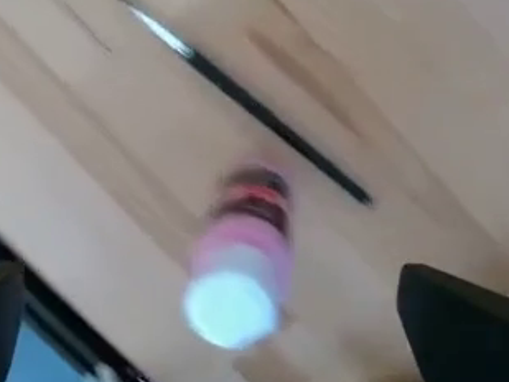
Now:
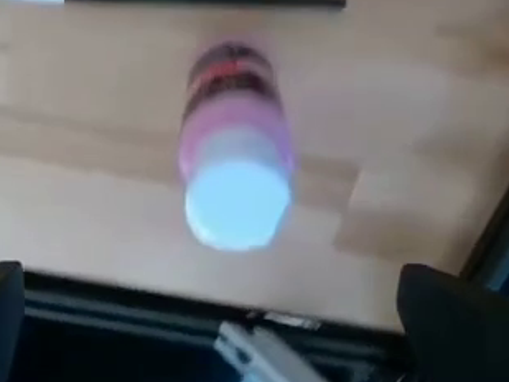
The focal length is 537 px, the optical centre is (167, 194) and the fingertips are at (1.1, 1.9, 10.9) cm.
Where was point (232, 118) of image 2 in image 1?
[260, 244]
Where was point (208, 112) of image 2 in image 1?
[245, 225]
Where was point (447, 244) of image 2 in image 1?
out of view
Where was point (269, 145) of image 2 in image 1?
[273, 281]
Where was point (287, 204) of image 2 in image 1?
[263, 333]
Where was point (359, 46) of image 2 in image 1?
[360, 243]
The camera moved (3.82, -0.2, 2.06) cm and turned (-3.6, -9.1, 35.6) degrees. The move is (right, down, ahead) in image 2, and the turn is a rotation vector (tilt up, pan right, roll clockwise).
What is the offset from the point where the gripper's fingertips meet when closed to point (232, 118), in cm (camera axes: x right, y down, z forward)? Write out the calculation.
Same point in image 1: (260, 244)
Lens distortion: small
Corrected for the turn = (260, 244) rotated by (3.6, 9.1, -35.6) degrees = (348, 121)
Parallax in x = 348 − 232 = 116 px
Pixels from centre = 348 − 167 = 181 px
Depth = (focal length × move right − pixels from centre × move ahead) / parallax = (537 × 3.82 − 181 × 2.06) / 116 = (2051.34 − 372.86) / 116 = 1678.48 / 116 = 14.5 cm
Right of the camera = (x − centre x) × depth / focal length = (232 − 167) × 14.5 / 537 = 1.8 cm
Down from the camera = (y − centre y) × depth / focal length = (118 − 194) × 14.5 / 537 = -2.1 cm
Offset = (right, down, depth) − fingertips = (1.8, -2.1, 14.5) − (1.1, 1.9, 10.9) = (0.7, -4.0, 3.6) cm
Would closing now pinch that exact spot? no
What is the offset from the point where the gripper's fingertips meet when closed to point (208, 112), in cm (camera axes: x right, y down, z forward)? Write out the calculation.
Same point in image 1: (245, 225)
Lens distortion: small
Corrected for the turn = (245, 225) rotated by (3.6, 9.1, -35.6) degrees = (323, 114)
Parallax in x = 323 − 208 = 115 px
Pixels from centre = 323 − 167 = 156 px
Depth = (focal length × move right − pixels from centre × move ahead) / parallax = (537 × 3.82 − 156 × 2.06) / 115 = (2051.34 − 321.36) / 115 = 1729.98 / 115 = 15.0 cm
Right of the camera = (x − centre x) × depth / focal length = (208 − 167) × 15.0 / 537 = 1.1 cm
Down from the camera = (y − centre y) × depth / focal length = (112 − 194) × 15.0 / 537 = -2.3 cm
Offset = (right, down, depth) − fingertips = (1.1, -2.3, 15.0) − (1.1, 1.9, 10.9) = (0.0, -4.2, 4.1) cm
Would closing now pinch that exact spot? no
